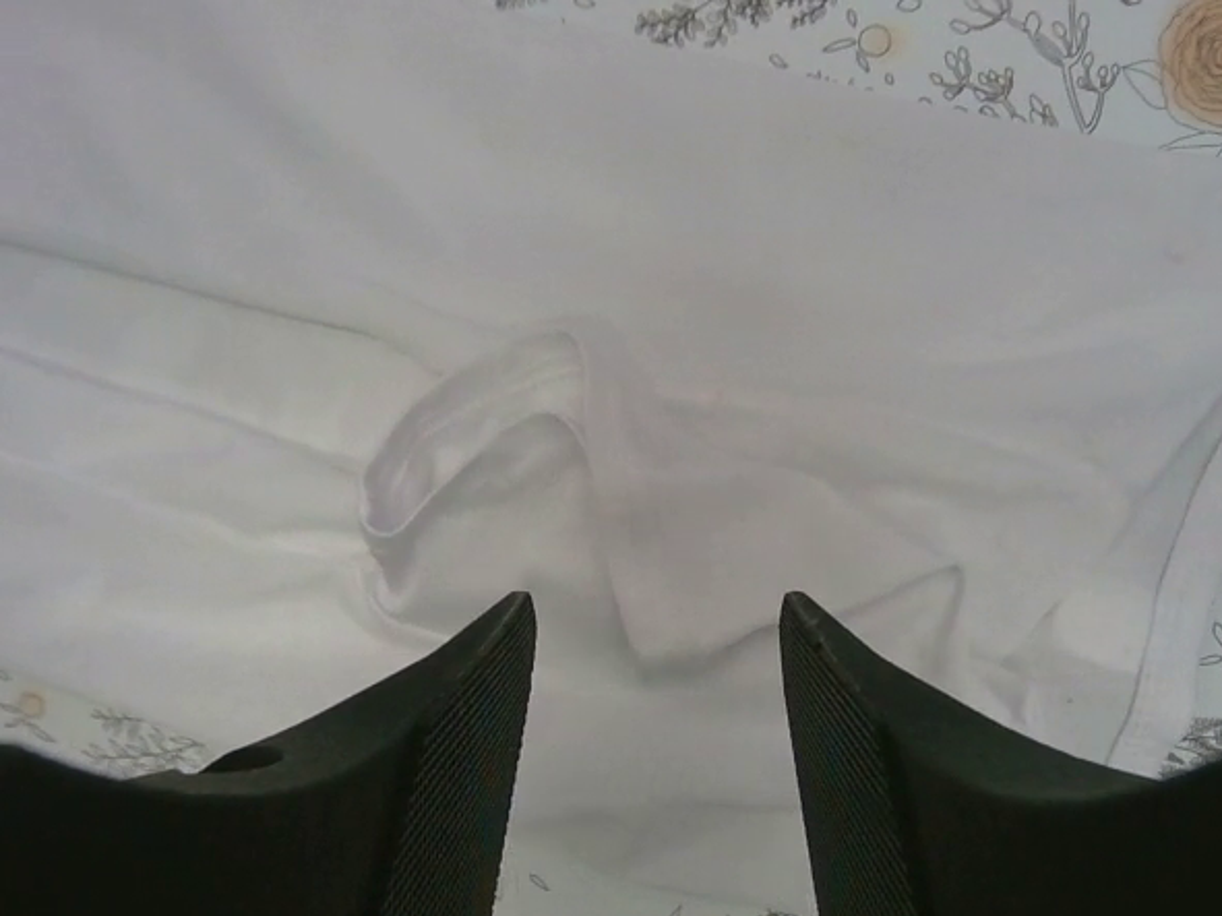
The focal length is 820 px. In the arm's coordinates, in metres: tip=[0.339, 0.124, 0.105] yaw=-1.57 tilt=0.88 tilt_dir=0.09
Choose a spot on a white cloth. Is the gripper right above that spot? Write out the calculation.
White cloth: at (286, 216)
Where the gripper would land: (692, 572)
Gap right in the picture ≈ -0.125 m
Gap up in the picture ≈ 0.108 m
Picture right, in the arm's axes = (cos(yaw), sin(yaw)) = (cos(-1.57), sin(-1.57)) = (0.001, -1.000)
Picture up, in the arm's axes = (-sin(yaw), cos(yaw)) = (1.000, 0.001)
Move = gap right · picture right + gap up · picture up = -0.125 · (0.001, -1.000) + 0.108 · (1.000, 0.001) = (0.108, 0.125) m
Target = tip + move = (0.339, 0.124) + (0.108, 0.125) = (0.447, 0.249) m
Distance to move = √(0.108² + 0.125²) = 0.165 m
Lined up (within 0.02 m)? 0.165 ≥ 0.02, so no
